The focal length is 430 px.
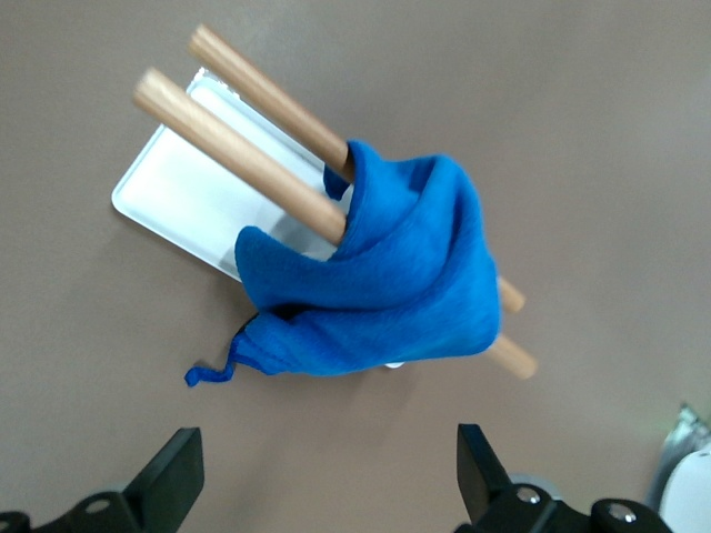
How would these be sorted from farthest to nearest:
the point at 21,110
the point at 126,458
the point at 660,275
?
the point at 660,275 → the point at 126,458 → the point at 21,110

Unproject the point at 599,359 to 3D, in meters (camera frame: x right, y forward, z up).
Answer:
(0.266, 0.473, -0.097)

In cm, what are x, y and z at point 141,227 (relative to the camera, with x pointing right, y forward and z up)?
(-13.7, 27.1, 2.8)

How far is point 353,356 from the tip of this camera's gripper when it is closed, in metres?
0.059

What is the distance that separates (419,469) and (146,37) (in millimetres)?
382

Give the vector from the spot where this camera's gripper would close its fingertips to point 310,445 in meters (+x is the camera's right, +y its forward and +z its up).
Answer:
(-0.026, 0.159, -0.069)

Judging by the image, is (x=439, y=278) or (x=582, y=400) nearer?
(x=439, y=278)

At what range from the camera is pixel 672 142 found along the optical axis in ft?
1.747

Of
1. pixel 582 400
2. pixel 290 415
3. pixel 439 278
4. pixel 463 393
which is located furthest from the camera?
pixel 582 400

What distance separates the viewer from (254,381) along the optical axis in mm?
304

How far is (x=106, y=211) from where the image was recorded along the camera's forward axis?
0.860ft

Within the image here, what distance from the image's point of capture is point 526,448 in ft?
1.393

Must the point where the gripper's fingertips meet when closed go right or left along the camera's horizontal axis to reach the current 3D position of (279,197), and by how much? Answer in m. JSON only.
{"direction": "left", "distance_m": 0.022}

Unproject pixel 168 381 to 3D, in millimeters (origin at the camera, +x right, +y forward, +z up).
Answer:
(-124, 279, -72)

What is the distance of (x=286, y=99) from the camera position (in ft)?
0.665

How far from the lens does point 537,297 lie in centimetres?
42.9

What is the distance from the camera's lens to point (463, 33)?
1.258 ft

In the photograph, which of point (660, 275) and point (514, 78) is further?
point (660, 275)

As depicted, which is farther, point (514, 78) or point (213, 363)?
point (514, 78)

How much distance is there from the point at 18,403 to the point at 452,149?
0.359m

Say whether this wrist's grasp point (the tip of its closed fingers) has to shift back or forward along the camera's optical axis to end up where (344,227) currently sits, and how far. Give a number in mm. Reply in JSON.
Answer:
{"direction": "forward", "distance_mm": 24}

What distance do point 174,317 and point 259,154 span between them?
0.157 m

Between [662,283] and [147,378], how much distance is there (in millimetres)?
572

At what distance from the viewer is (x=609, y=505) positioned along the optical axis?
0.322ft

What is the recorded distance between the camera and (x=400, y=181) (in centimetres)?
21.6

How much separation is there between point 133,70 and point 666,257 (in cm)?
59.5

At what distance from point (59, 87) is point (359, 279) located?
217 mm
